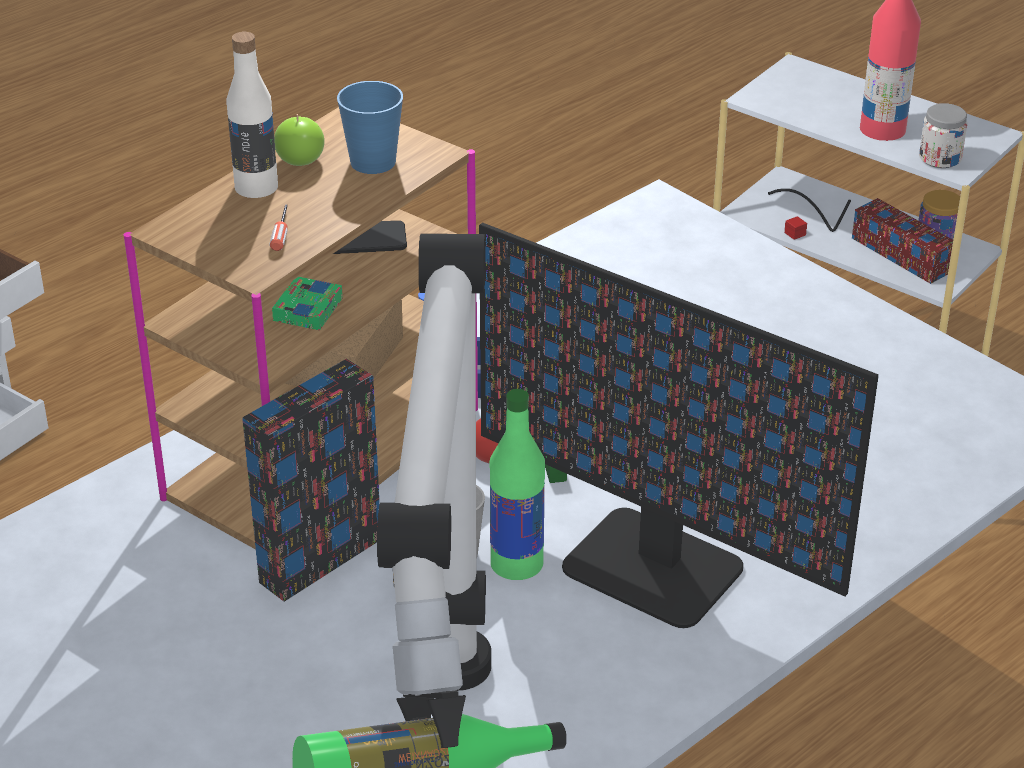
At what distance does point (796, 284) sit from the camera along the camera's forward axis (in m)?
3.446

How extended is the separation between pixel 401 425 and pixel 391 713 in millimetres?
586

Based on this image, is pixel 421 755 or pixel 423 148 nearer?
pixel 421 755

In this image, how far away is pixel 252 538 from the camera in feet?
9.549

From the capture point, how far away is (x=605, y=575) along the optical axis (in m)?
2.858

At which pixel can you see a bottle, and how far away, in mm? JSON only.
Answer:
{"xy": [517, 496], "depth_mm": 2769}

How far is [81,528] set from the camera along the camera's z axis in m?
2.950

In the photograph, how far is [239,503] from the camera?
297.1cm

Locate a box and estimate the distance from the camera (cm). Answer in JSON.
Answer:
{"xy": [313, 478], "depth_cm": 275.3}

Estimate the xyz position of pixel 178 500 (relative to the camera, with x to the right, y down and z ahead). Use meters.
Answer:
(-0.490, 0.171, 2.979)

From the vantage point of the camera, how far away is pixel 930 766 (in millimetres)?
3670

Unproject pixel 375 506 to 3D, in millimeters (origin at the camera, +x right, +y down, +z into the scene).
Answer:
(-194, 174, 2884)

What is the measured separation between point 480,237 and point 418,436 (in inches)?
11.07

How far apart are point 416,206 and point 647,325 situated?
2579mm

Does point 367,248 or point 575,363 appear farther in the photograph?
point 367,248

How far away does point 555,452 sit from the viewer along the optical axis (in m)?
2.871

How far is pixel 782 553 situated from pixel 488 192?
2.635 m

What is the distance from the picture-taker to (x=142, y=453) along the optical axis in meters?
3.086

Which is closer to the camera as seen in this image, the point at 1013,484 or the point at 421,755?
the point at 421,755
